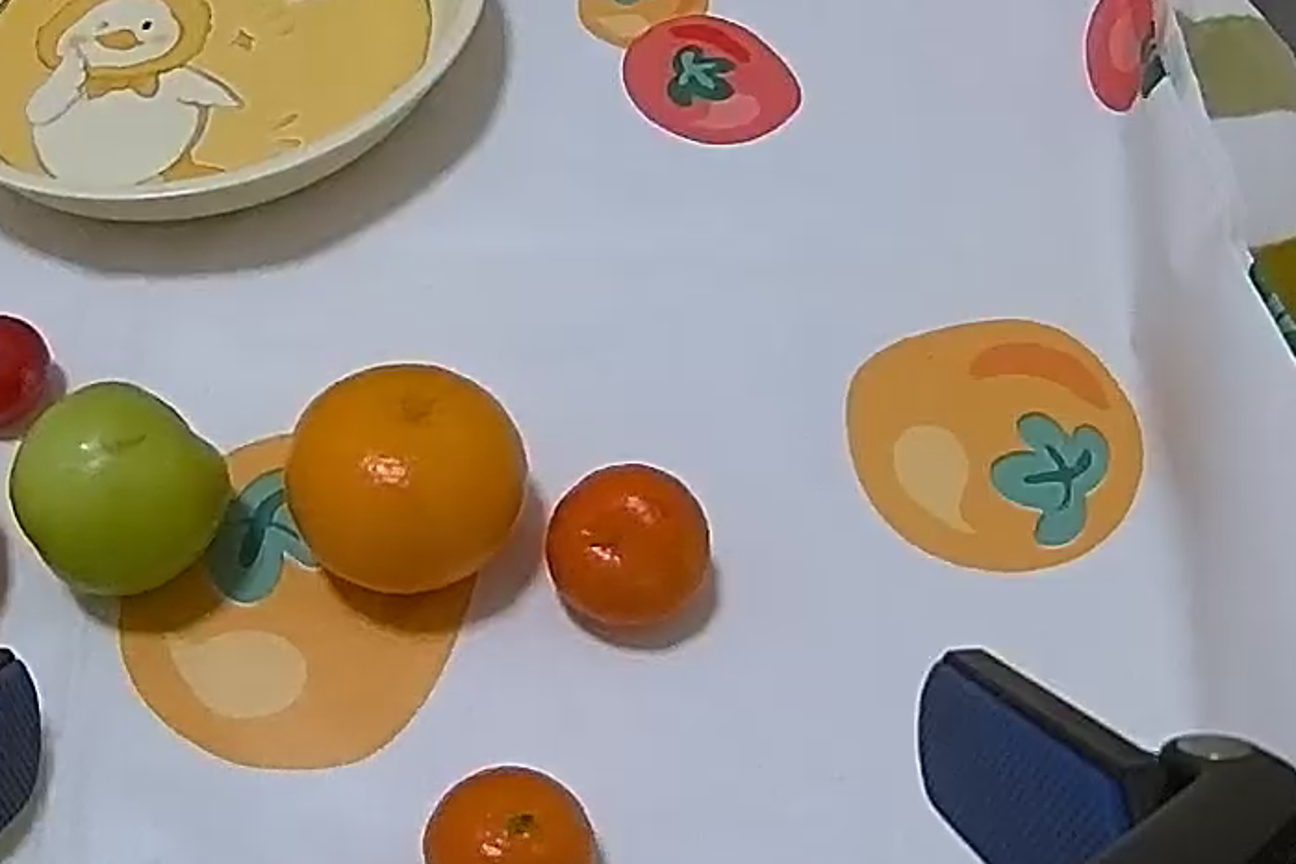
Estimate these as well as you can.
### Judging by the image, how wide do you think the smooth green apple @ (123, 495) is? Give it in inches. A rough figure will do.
Maybe 2 in.

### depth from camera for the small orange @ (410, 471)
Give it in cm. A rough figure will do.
The depth is 32 cm.

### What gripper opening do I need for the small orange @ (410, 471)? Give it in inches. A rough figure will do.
Maybe 2 in.

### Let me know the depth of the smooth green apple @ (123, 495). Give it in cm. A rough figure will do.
Approximately 32 cm.

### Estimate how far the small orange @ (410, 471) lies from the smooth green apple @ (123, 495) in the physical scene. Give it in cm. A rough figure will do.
My estimate is 7 cm.

